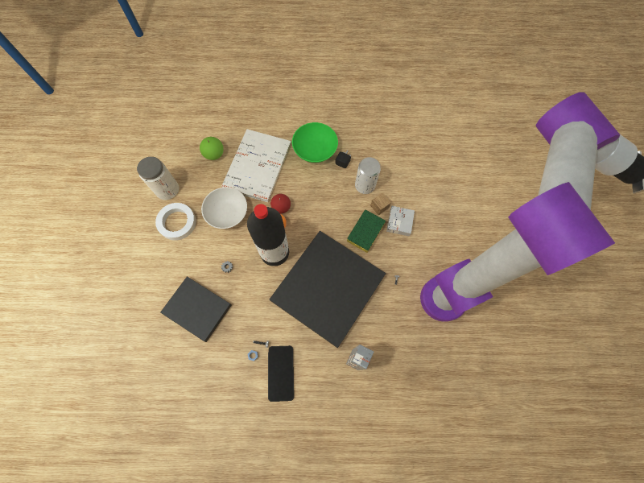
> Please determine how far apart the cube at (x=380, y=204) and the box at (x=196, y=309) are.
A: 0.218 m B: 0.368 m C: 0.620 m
C
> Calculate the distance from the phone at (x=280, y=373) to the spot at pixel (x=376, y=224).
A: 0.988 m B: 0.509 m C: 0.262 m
B
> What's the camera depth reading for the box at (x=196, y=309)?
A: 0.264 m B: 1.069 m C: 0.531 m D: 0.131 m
B
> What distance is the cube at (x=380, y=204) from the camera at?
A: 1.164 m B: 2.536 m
A
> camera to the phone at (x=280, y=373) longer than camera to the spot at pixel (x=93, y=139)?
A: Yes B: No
B
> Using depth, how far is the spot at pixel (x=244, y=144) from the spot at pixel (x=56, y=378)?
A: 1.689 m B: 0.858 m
B
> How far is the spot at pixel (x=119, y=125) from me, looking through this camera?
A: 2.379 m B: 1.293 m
B
